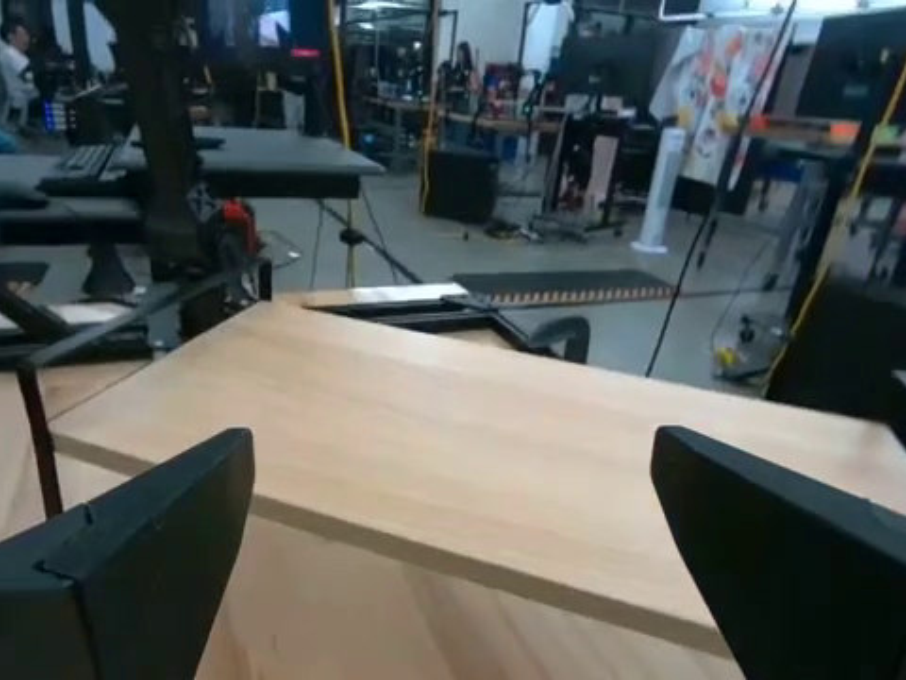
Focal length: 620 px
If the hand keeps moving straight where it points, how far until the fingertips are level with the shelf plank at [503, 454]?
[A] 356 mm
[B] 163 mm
B
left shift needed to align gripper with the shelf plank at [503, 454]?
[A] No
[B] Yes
A
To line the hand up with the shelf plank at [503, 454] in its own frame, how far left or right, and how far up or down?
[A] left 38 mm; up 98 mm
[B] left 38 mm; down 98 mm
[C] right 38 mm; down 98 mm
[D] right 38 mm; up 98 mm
C
